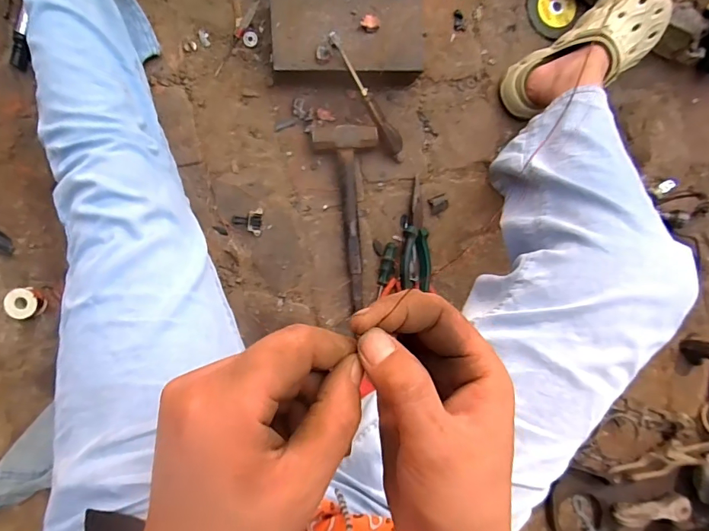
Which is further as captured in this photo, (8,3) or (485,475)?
(8,3)

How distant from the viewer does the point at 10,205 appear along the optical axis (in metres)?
0.631

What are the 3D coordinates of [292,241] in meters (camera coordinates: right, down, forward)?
(-0.099, -0.038, 0.710)

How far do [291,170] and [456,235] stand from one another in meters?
0.290

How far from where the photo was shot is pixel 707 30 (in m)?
0.758

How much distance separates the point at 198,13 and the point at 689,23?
76.9cm

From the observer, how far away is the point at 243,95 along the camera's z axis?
0.686 meters

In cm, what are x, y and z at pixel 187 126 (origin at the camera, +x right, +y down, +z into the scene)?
(-25.4, -21.1, 67.2)

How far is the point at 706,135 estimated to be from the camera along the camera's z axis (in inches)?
31.88

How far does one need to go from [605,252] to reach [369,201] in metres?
0.386

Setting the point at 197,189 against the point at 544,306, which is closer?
the point at 544,306

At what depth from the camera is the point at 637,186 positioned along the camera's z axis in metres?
0.495

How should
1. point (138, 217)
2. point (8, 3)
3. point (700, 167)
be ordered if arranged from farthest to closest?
point (700, 167) → point (8, 3) → point (138, 217)

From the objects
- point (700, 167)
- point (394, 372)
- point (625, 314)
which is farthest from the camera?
point (700, 167)

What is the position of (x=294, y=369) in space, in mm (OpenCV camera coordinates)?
(-24, 40, 174)

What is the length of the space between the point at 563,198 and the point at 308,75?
0.420 metres

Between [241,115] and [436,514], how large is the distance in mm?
637

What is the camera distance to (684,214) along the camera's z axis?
2.567 feet

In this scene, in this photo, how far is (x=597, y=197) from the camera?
45.8 centimetres

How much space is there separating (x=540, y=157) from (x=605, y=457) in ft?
1.888

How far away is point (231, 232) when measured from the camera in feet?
2.286

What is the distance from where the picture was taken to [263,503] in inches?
6.33
